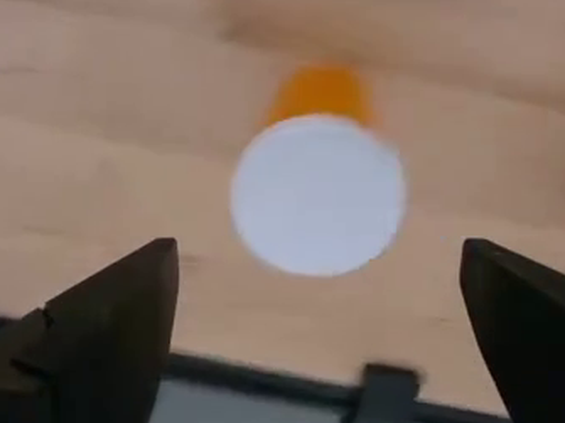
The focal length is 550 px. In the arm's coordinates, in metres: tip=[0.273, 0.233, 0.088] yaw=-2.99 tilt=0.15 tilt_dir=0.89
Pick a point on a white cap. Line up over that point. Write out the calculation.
White cap: pixel (317, 194)
Going straight down, the gripper lands at: (330, 181)
Offset right in the image ~ -0.003 m
Offset up in the image ~ -0.004 m
Image right, in the arm's axes = (cos(yaw), sin(yaw)) = (cos(-2.99), sin(-2.99)) = (-0.989, -0.151)
Image up, in the arm's axes = (-sin(yaw), cos(yaw)) = (0.151, -0.989)
Move = offset right * image right + offset up * image up = -0.003 * (-0.989, -0.151) + (-0.004) * (0.151, -0.989) = (0.002, 0.004) m
Target = tip + move = (0.273, 0.233) + (0.002, 0.004) = (0.275, 0.237) m
Distance to move = sqrt(0.002**2 + 0.004**2) = 0.004 m
Lined up to begin with (within 0.02 m)? 0.004 < 0.02, so yes
